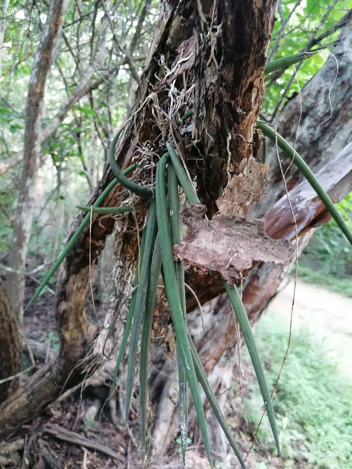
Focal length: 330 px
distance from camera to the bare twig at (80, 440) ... 921 mm
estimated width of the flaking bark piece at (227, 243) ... 60 mm
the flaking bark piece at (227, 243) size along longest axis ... 106 mm
